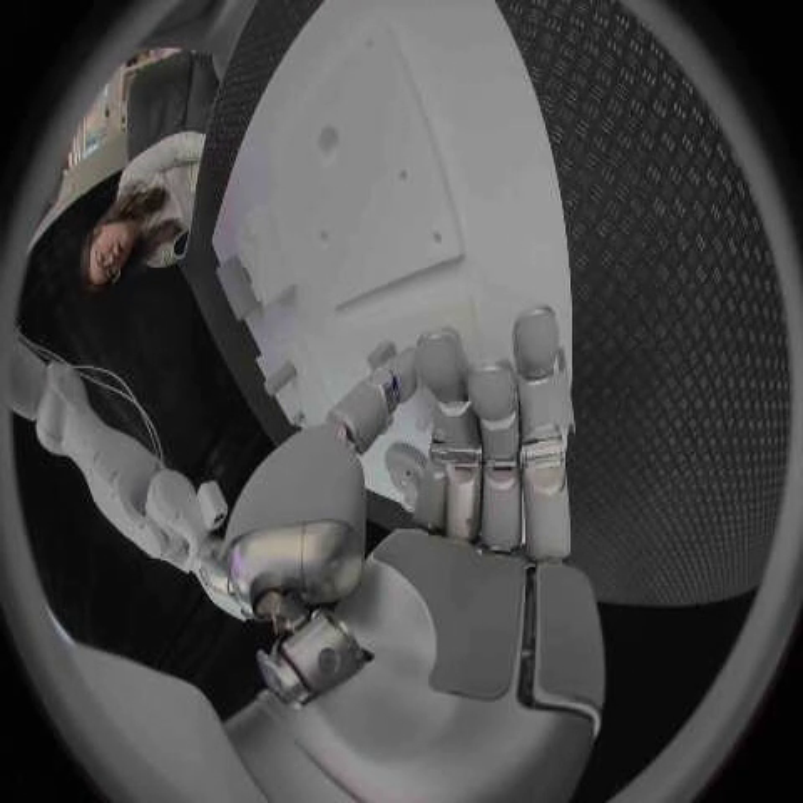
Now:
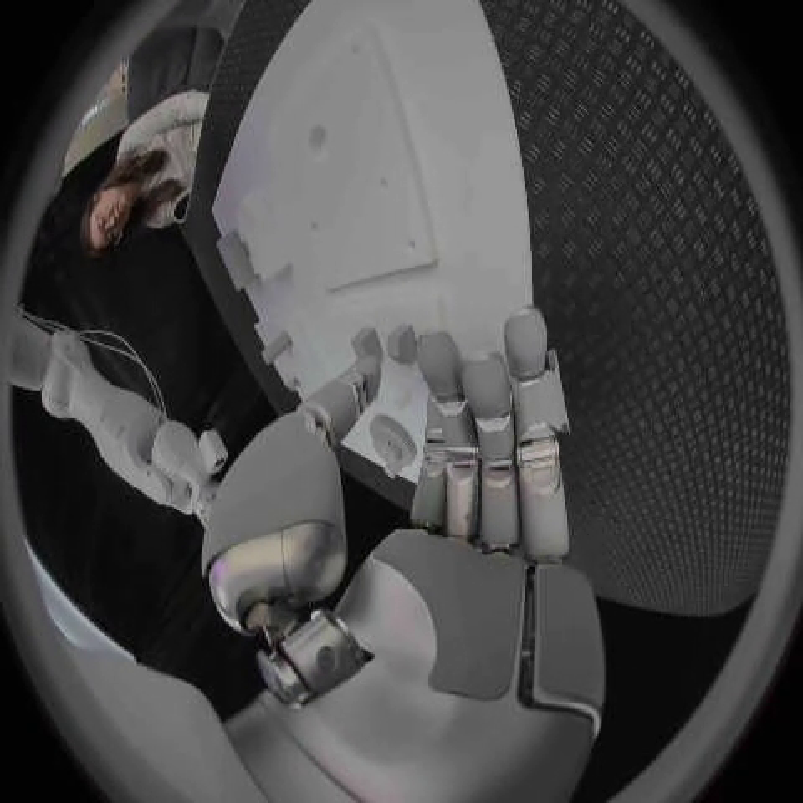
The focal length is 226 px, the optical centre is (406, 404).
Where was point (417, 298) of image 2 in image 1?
[441, 301]
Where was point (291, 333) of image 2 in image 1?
[296, 362]
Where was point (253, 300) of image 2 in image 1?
[254, 331]
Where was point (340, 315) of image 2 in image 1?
[351, 333]
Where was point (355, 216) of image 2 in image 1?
[371, 216]
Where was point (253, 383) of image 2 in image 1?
[254, 426]
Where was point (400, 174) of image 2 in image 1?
[422, 164]
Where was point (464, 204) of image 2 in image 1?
[491, 192]
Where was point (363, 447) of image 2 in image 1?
[379, 478]
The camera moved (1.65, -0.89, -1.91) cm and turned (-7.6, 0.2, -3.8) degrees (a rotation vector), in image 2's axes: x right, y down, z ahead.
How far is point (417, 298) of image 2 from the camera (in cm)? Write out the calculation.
Match in image 1: (441, 301)
Lens distortion: too large to triangulate
Estimated depth: about 13.5 cm
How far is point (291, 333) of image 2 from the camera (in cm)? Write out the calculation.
Match in image 1: (296, 362)
Lens distortion: too large to triangulate
Estimated depth: about 24.0 cm
